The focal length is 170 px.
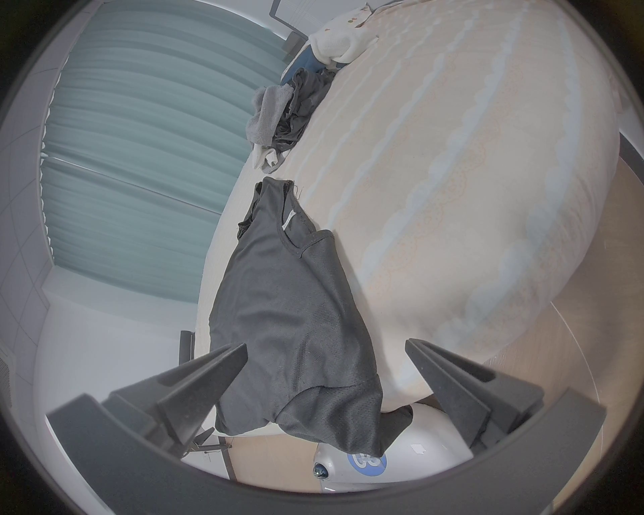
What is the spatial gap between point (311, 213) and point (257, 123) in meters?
0.29

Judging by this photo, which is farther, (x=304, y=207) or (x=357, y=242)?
(x=304, y=207)

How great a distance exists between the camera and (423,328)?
9.5cm

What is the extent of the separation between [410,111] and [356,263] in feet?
0.55

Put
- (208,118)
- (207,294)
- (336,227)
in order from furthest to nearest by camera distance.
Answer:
(208,118)
(207,294)
(336,227)

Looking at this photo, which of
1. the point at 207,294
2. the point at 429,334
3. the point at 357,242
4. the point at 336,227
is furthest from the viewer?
the point at 207,294

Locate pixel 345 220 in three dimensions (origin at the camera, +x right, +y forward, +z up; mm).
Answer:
(23, 170, 37)

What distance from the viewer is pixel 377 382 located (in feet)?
0.33

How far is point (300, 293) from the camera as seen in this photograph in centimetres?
18.2

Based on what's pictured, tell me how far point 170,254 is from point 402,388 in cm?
238.4

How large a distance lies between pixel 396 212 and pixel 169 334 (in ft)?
9.47

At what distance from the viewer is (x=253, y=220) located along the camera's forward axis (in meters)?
0.40

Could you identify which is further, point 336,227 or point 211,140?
point 211,140

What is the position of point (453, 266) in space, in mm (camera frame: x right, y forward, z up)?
(78, 88, -5)

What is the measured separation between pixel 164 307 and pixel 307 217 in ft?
9.40

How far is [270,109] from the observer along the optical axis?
0.30m

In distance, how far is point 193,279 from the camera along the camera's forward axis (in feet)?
6.59

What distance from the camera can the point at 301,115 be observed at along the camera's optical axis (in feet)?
1.10

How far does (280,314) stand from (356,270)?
0.11 metres

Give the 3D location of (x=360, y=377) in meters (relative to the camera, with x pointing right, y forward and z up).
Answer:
(0.026, 0.103, -0.081)

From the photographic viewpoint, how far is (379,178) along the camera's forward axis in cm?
14.8

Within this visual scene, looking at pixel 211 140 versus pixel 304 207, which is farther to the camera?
pixel 211 140

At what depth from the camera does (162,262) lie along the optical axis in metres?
1.65
